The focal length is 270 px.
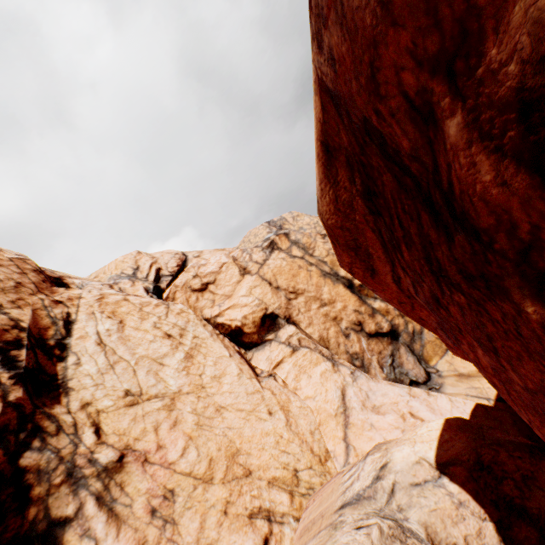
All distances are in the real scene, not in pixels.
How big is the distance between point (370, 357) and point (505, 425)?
10.2 m

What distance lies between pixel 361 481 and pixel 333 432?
218 inches

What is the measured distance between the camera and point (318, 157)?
363 centimetres

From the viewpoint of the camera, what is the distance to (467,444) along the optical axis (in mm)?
7500

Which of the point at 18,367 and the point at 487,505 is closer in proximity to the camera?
the point at 487,505

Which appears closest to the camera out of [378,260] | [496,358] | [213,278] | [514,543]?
[496,358]

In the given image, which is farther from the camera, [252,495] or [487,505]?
[252,495]

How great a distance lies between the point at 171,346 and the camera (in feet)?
54.5

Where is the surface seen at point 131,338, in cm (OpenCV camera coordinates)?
(-823, 385, 1591)

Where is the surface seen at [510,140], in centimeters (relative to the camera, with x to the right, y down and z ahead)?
(114, -63, 131)

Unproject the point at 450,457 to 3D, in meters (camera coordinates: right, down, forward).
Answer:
(4.87, 5.06, 7.44)

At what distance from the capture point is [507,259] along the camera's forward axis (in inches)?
65.1

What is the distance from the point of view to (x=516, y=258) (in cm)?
160

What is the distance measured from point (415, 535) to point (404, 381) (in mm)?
15554

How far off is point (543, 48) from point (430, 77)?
21.5 inches

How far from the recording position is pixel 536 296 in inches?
64.4

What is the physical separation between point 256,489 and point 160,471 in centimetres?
376

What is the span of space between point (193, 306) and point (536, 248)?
73.2 ft

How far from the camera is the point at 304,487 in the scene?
11.2m

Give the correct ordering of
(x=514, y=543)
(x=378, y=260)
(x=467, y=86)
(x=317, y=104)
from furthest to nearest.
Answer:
1. (x=514, y=543)
2. (x=378, y=260)
3. (x=317, y=104)
4. (x=467, y=86)

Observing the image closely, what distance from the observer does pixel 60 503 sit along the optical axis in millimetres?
8750

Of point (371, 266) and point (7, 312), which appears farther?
point (7, 312)

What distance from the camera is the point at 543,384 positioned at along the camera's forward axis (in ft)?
7.13
